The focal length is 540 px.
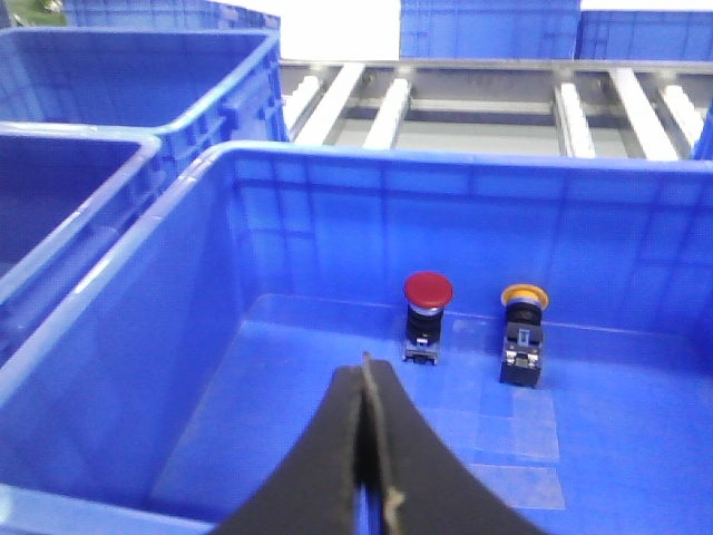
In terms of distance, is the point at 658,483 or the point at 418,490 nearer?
the point at 418,490

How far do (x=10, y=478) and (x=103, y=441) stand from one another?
0.216ft

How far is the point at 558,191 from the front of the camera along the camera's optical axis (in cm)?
40.0

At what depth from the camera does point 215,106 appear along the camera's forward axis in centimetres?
53.1

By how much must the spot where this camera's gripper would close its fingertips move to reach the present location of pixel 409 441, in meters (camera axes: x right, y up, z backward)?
(0.007, 0.004, 0.035)

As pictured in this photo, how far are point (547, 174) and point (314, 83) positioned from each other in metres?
0.695

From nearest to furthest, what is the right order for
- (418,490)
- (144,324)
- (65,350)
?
(418,490)
(65,350)
(144,324)

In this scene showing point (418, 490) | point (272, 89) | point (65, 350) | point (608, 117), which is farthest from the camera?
point (608, 117)

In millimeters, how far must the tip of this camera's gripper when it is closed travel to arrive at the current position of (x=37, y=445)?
225

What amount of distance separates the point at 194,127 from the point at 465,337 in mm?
306

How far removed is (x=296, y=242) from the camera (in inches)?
18.96

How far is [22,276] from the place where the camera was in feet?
1.054

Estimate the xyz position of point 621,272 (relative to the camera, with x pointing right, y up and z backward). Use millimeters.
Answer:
(203, -13, -430)

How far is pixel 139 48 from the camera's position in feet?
2.398

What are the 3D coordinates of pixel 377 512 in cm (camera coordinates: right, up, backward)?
(0.3, -4.2, -9.0)

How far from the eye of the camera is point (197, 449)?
39.6 cm

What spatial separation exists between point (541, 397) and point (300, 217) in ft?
0.789

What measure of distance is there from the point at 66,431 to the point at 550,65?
3.017 ft

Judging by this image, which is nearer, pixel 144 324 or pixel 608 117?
pixel 144 324

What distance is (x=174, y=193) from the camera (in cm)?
38.6

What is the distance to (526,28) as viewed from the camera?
3.726 ft

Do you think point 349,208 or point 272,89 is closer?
point 349,208

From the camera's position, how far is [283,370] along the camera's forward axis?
17.83 inches

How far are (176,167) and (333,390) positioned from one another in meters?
0.429

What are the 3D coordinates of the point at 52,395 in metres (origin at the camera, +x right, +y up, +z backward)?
(-0.154, -0.070, -0.275)

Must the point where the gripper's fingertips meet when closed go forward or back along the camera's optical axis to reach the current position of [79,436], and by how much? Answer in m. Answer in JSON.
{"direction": "forward", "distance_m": 0.179}

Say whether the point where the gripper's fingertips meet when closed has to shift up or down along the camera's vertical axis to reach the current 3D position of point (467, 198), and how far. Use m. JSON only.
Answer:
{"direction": "up", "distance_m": 0.076}
